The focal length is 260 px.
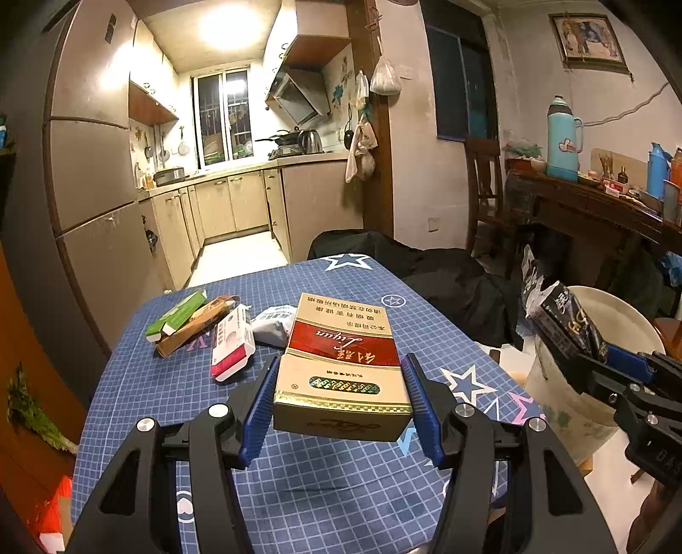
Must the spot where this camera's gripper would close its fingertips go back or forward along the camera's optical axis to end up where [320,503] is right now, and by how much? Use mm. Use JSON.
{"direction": "forward", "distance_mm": 37}

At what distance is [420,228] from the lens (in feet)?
5.148

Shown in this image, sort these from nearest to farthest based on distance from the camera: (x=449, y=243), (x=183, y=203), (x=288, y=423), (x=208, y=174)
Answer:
(x=288, y=423)
(x=449, y=243)
(x=183, y=203)
(x=208, y=174)

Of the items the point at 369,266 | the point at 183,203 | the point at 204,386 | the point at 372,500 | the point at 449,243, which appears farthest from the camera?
the point at 183,203

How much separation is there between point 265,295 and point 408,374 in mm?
426

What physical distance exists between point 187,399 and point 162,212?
5.175 feet

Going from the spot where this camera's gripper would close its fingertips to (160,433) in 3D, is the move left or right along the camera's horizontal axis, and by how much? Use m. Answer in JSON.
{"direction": "left", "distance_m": 0.058}

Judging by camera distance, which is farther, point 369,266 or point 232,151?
point 232,151

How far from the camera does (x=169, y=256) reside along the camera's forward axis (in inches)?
56.68

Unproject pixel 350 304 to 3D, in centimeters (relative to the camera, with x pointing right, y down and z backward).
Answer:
(0.6, 0.9, -16.1)

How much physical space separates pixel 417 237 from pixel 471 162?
0.679 meters

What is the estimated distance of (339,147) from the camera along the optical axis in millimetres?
1831

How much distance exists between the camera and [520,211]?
135.6 cm

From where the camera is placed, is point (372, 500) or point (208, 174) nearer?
point (372, 500)

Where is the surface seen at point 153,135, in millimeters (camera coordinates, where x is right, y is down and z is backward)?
(-2264, -1860, -2138)

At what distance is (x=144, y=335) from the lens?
390 millimetres

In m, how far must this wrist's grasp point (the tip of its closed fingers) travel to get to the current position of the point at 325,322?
0.021

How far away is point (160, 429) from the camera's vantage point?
0.061 metres

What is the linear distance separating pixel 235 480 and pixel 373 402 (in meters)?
0.198

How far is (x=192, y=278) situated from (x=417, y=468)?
219.8 cm

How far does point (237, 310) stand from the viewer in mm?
379

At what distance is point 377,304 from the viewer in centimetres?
43.8

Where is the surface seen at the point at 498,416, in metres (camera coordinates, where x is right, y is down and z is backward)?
(0.171, 0.138, -0.222)

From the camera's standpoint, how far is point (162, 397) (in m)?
0.267

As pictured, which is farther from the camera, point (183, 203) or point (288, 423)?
point (183, 203)

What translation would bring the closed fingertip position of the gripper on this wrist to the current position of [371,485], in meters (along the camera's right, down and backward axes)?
(0.028, 0.137, -0.050)

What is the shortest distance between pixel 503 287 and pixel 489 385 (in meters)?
0.995
